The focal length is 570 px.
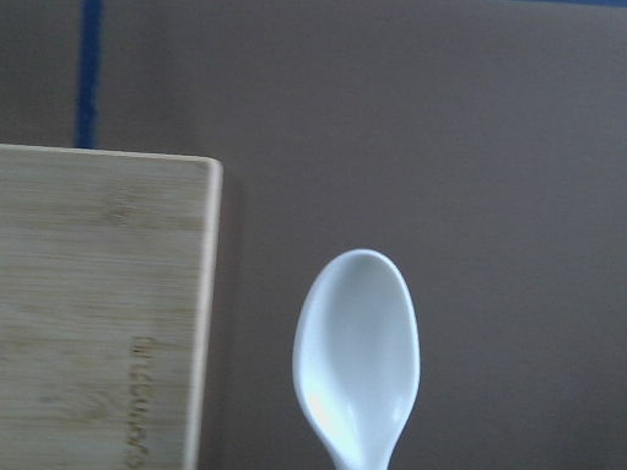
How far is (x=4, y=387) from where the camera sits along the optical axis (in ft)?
0.88

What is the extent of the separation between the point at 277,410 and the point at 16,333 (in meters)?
0.13

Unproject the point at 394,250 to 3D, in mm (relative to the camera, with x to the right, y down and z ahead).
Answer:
(41, 8, 291)

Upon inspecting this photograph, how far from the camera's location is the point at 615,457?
1.007ft

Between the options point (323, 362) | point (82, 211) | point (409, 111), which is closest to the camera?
point (323, 362)

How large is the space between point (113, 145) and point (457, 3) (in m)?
0.18

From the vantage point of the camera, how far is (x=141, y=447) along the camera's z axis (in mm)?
275

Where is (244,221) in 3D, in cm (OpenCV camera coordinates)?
(-3.4, -0.7, 28.5)

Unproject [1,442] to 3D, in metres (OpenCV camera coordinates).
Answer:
(-0.146, 0.097, 0.271)

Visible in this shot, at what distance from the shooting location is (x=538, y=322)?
29.9cm

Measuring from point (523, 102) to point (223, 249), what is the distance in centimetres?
16.9

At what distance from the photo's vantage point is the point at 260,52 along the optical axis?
279 mm

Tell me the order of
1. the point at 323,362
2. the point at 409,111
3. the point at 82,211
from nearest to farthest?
the point at 323,362
the point at 82,211
the point at 409,111

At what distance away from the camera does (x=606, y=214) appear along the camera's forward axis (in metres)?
0.30

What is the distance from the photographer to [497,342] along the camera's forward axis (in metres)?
0.30

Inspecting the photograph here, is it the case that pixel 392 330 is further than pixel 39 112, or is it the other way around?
pixel 39 112

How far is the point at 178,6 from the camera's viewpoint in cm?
27.5

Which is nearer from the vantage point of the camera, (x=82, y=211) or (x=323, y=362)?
(x=323, y=362)

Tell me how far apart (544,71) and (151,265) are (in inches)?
8.56

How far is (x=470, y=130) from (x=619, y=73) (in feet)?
0.27

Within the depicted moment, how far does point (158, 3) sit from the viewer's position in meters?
0.28

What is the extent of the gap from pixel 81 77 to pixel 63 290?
102 mm

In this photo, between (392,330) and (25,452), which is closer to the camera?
(392,330)
